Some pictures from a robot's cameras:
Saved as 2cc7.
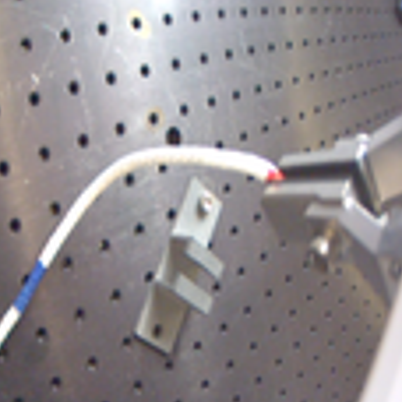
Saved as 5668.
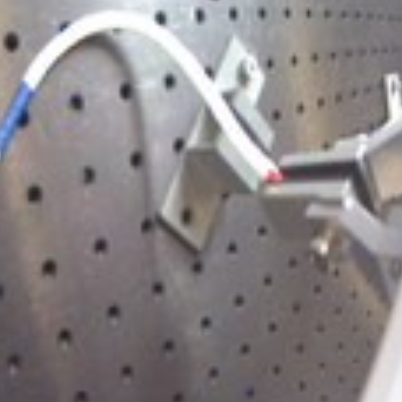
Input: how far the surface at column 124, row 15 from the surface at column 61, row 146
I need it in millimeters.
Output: 51 millimeters
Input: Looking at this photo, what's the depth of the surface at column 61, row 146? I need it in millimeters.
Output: 152 millimeters
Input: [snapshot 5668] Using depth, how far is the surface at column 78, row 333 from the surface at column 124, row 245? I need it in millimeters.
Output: 38 millimeters
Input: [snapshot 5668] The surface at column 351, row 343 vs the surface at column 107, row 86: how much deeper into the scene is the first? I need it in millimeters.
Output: 135 millimeters
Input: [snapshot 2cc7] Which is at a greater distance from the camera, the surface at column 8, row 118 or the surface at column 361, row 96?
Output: the surface at column 361, row 96
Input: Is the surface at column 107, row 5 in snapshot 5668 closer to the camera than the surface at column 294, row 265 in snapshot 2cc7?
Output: yes
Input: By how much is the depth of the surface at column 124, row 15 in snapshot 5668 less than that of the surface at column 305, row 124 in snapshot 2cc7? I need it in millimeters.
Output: 178 millimeters
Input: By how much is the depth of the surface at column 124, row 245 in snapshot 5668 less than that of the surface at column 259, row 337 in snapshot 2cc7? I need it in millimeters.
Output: 123 millimeters
